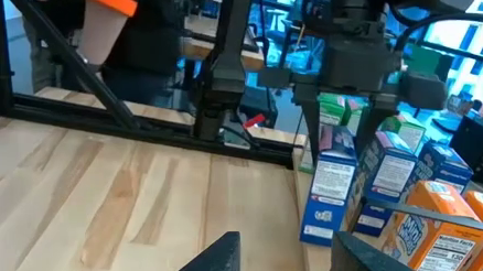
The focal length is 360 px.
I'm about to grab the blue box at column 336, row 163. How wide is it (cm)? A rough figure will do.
4 cm
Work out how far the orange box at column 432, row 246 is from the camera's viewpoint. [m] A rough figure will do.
0.33 m
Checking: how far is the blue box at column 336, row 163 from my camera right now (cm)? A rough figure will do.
36 cm
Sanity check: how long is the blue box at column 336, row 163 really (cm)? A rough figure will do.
13 cm
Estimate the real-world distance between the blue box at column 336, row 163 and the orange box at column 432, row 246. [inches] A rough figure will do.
5 in
